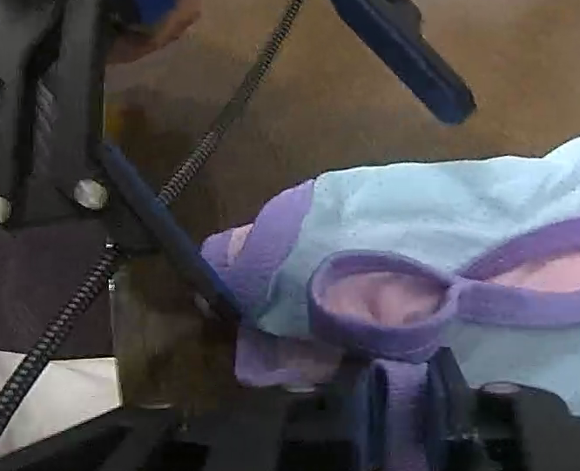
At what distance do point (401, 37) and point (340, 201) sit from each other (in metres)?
0.051

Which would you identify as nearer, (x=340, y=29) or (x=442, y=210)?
(x=442, y=210)

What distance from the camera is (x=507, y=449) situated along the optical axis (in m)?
0.091

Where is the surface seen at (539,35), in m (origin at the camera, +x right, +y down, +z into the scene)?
(0.143, -0.117, 0.347)

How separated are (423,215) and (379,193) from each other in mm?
15

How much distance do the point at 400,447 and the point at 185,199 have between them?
144 millimetres

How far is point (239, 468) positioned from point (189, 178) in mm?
183

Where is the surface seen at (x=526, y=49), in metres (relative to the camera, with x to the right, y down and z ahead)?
(0.128, -0.103, 0.330)

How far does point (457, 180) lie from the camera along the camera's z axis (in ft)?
0.668

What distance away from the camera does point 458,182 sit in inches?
7.99

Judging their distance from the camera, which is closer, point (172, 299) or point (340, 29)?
point (172, 299)

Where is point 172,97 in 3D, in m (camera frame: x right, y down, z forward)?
(-0.057, -0.065, 0.301)

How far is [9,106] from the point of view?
0.162m

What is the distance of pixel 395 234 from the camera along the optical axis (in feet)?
0.609

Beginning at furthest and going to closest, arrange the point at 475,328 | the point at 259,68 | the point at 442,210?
the point at 259,68, the point at 442,210, the point at 475,328

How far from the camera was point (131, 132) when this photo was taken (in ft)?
0.915

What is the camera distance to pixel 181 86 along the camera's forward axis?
0.309 metres

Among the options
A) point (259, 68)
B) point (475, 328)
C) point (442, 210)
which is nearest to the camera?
point (475, 328)

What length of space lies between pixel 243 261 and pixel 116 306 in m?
0.052

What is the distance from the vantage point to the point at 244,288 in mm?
173

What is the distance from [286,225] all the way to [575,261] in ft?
0.277

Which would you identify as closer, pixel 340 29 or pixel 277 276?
pixel 277 276

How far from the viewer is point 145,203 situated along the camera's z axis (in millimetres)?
165
